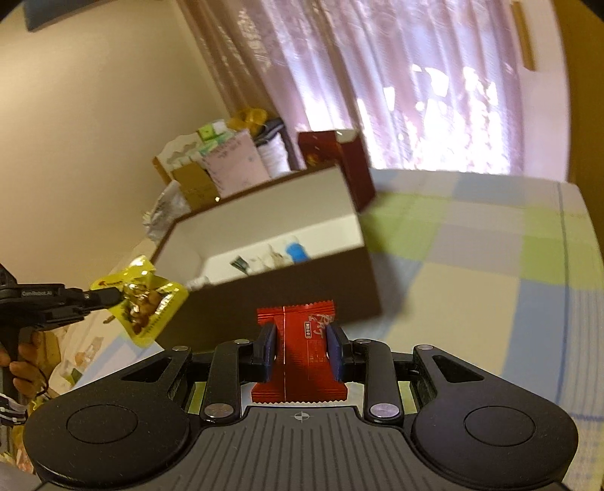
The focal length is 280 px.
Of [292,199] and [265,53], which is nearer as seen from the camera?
[292,199]

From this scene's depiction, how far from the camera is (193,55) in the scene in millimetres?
1574

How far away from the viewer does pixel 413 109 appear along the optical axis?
3.940 feet

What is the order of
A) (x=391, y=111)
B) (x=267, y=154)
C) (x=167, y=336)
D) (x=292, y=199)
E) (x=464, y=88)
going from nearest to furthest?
(x=167, y=336)
(x=292, y=199)
(x=464, y=88)
(x=391, y=111)
(x=267, y=154)

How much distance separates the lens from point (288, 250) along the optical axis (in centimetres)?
46.5

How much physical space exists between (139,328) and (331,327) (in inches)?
8.55

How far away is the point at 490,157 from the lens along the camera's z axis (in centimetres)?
112.2

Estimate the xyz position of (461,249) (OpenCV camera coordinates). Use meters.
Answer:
(0.231, -0.017, 0.361)

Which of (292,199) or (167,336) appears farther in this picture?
(292,199)

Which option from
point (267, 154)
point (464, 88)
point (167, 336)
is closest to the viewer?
point (167, 336)

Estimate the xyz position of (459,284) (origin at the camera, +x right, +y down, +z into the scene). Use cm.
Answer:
(20.2, 3.0, 32.2)

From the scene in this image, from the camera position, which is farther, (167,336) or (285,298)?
(167,336)

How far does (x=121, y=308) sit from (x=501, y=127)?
1504 millimetres

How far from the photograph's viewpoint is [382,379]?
0.071 metres

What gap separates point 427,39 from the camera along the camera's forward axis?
0.882 m

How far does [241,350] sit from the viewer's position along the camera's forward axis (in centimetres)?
9.4

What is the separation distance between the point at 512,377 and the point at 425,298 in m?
0.152

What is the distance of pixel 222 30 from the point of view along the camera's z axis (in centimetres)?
132.6

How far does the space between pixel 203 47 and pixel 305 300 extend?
207.5 centimetres

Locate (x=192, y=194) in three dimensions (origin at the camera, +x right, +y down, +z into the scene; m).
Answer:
(-0.549, -0.333, 1.308)

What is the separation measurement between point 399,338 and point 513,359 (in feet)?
0.454

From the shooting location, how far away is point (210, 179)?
1205mm

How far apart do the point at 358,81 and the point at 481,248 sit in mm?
1245
